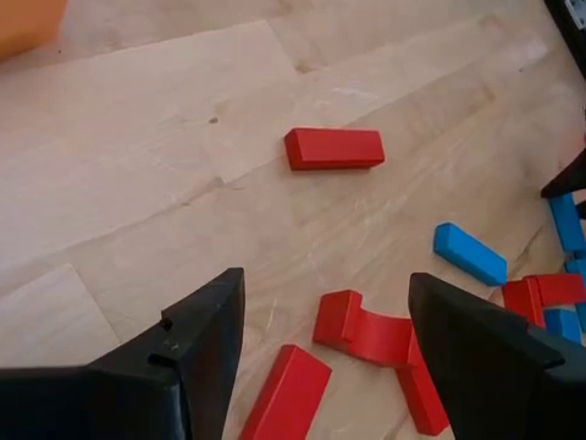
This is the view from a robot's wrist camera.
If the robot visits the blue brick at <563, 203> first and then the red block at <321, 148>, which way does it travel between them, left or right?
left

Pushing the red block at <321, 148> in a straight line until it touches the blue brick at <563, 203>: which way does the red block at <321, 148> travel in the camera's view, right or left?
right

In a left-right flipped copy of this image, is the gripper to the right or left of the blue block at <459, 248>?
right

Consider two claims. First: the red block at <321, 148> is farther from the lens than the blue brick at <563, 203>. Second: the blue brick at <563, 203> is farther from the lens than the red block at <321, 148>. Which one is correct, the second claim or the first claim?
the second claim

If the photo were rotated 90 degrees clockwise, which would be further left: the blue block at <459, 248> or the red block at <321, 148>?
the blue block

